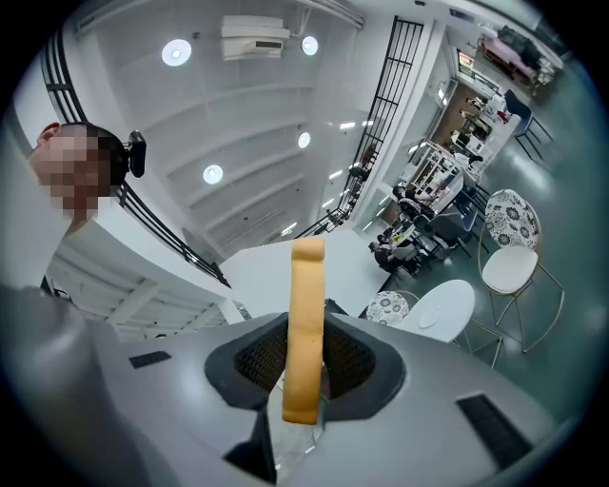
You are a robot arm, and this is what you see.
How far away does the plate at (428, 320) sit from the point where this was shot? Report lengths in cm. 58.8 cm
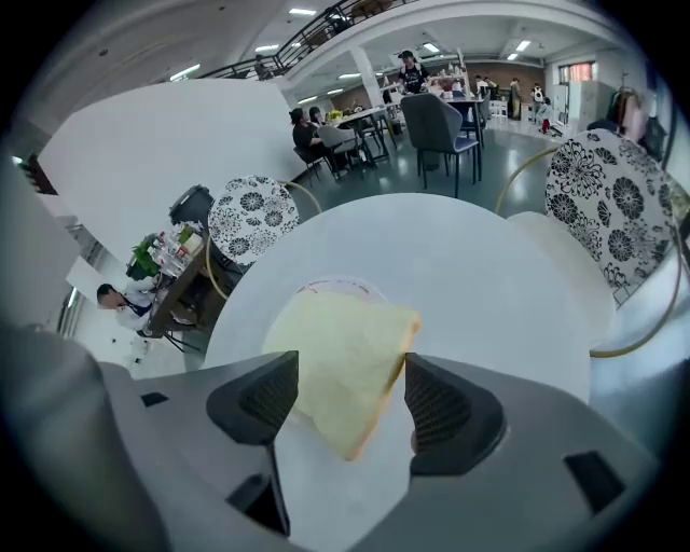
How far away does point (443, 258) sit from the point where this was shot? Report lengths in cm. 16.6 cm
